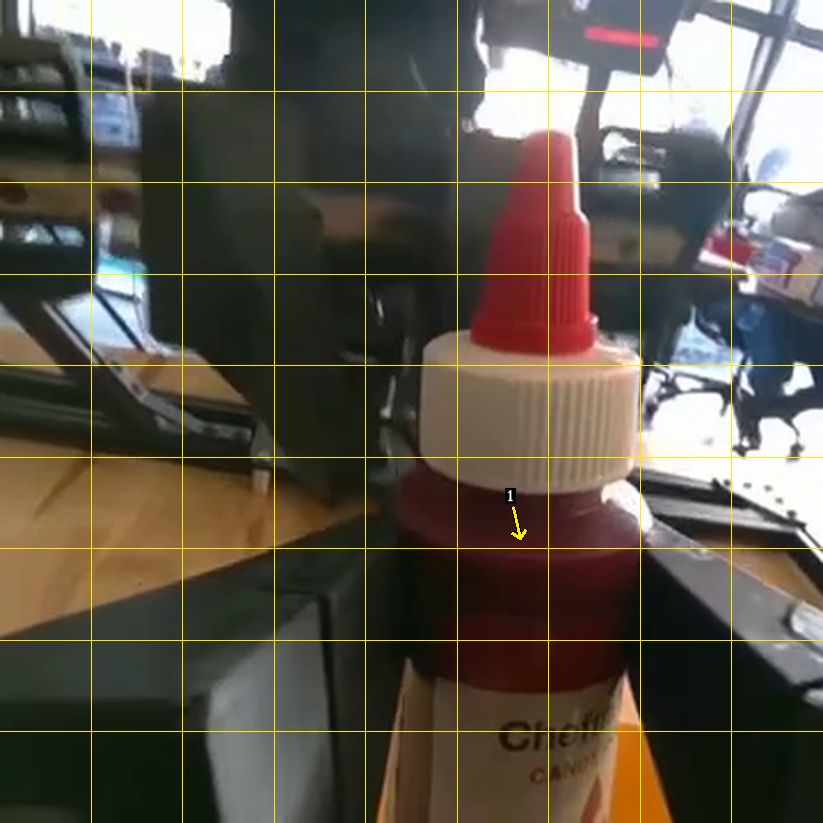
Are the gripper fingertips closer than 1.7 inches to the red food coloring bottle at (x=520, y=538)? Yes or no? yes
